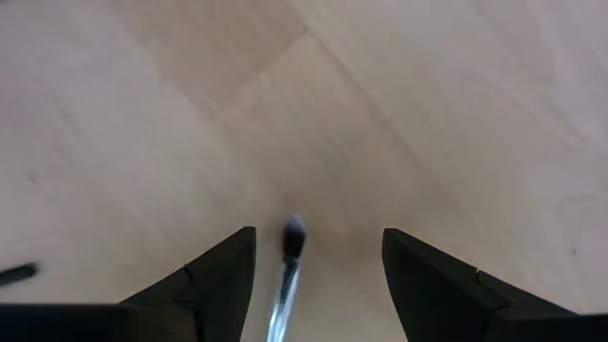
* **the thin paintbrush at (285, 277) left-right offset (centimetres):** 1.1 to the left
